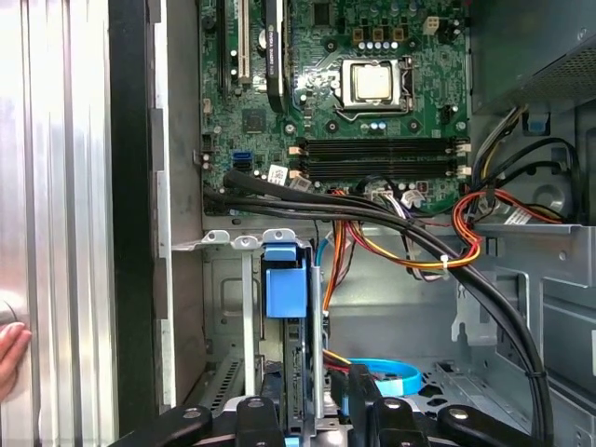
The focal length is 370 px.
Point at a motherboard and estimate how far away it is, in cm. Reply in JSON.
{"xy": [328, 95], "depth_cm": 33.7}
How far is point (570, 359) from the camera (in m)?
0.212
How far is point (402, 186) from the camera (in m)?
0.326
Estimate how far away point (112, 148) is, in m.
0.180
